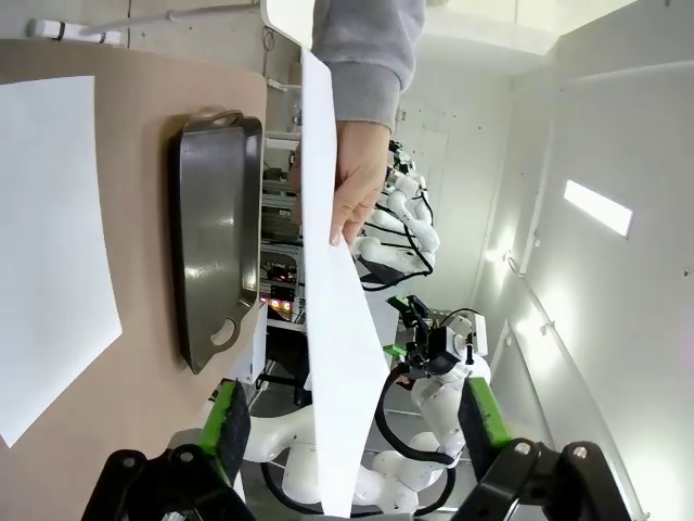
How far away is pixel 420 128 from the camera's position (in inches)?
199.77

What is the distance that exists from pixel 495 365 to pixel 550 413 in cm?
170.9

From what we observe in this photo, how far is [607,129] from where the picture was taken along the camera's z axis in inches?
89.87

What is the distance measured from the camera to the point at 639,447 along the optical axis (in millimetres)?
1498

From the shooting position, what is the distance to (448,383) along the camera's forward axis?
761 millimetres

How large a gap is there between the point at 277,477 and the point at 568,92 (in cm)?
364.9

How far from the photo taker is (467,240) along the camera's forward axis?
553.2 centimetres

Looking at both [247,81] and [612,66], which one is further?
[612,66]

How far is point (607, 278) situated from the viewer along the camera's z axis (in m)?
2.224

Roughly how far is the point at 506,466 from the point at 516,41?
412.0 cm

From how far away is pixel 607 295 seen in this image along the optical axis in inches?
86.62

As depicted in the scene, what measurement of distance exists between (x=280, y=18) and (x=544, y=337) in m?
3.241

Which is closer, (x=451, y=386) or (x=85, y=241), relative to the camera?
(x=85, y=241)

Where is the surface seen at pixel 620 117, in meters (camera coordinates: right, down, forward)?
(1.895, -0.968, 2.078)

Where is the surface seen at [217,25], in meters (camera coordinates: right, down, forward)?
(-0.787, -1.449, 2.039)

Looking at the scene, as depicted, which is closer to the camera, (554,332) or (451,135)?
(554,332)

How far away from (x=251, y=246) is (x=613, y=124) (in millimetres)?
2696

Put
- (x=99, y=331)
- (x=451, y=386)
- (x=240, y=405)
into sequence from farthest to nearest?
(x=451, y=386), (x=99, y=331), (x=240, y=405)

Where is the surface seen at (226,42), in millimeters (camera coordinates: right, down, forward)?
(-771, -1410, 2204)

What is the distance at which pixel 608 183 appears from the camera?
2.288 metres

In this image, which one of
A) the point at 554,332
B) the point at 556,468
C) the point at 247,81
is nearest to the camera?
the point at 556,468

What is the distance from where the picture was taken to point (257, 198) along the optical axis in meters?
0.750

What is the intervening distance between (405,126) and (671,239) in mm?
4023
